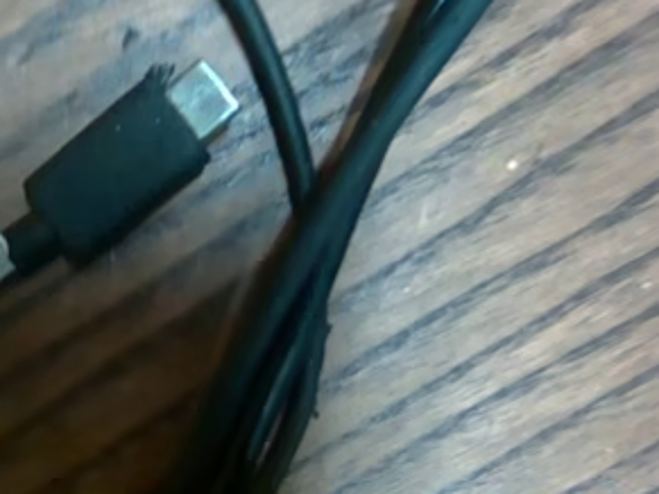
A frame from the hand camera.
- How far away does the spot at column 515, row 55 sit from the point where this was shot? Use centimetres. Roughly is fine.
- About 10 cm.
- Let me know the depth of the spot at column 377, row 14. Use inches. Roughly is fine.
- Maybe 4 in.
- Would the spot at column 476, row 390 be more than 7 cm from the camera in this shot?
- Yes
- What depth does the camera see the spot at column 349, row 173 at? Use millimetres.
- Close to 97 mm.
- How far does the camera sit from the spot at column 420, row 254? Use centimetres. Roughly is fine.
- It's 10 cm away.
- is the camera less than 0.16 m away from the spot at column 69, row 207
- Yes
